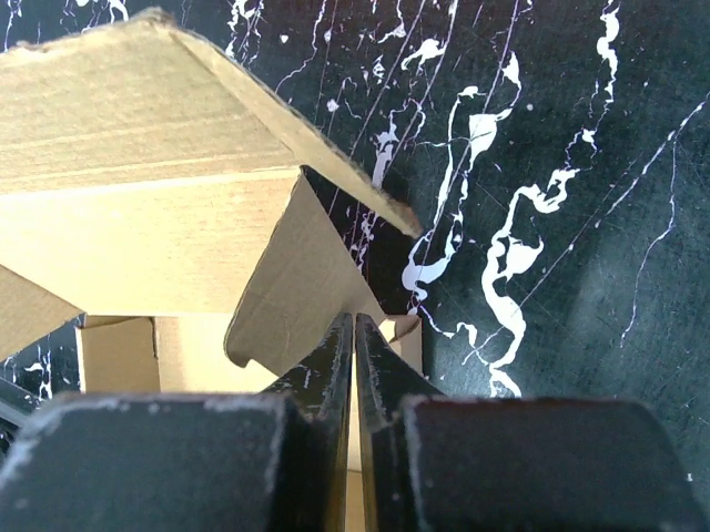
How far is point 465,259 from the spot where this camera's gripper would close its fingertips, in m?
0.087

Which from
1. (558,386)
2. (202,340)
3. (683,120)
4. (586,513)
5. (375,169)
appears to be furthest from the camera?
(202,340)

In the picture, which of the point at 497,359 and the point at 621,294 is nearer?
the point at 621,294

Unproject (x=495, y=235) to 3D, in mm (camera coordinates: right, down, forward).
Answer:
(65, -17, 207)

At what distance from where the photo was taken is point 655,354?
18.7cm

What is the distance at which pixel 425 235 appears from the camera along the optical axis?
0.220 m

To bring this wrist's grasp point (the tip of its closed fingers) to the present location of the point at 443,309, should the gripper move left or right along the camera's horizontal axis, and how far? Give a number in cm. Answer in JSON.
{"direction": "right", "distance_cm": 4.4}

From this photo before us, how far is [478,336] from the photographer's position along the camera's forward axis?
215 millimetres

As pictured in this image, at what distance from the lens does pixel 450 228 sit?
214 mm

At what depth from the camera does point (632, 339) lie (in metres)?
0.190

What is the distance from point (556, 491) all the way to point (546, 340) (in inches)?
7.43

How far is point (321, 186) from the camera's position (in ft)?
0.785

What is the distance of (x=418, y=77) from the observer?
213mm

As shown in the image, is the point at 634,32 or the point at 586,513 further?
the point at 634,32

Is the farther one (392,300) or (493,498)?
(392,300)

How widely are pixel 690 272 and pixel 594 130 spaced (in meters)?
0.072

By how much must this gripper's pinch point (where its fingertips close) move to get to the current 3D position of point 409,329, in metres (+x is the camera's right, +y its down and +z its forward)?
(0.027, 0.010, 0.069)

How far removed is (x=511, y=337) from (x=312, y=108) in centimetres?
15.8

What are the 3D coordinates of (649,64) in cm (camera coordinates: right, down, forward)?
(12.0, -8.5, 17.7)

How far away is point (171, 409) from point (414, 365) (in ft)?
0.230

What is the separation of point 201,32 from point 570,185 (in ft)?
0.740

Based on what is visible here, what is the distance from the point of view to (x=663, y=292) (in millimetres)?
183

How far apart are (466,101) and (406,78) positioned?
0.107ft

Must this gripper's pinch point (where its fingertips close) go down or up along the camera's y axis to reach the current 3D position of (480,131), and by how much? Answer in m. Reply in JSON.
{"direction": "up", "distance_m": 0.085}

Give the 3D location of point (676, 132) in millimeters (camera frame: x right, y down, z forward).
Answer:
(130, -57, 176)

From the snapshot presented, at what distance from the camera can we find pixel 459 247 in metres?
0.214

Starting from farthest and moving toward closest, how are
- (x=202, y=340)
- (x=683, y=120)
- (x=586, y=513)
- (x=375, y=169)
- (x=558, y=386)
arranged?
1. (x=202, y=340)
2. (x=375, y=169)
3. (x=558, y=386)
4. (x=683, y=120)
5. (x=586, y=513)
